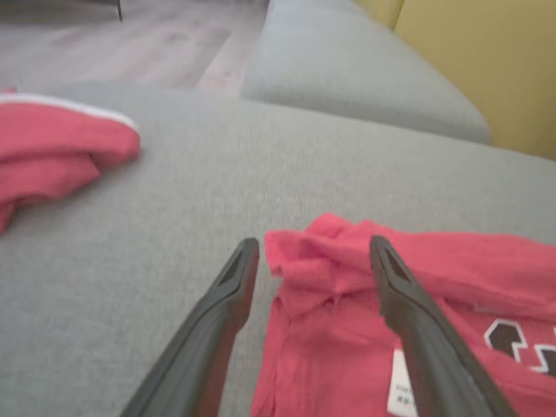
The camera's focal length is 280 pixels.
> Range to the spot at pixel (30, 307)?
15.1 centimeters
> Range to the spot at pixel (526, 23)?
58.2 centimeters
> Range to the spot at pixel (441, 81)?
70.0 centimeters
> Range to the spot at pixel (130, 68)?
134.6 centimeters
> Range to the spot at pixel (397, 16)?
133.1 centimeters
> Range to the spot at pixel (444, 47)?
89.4 centimeters
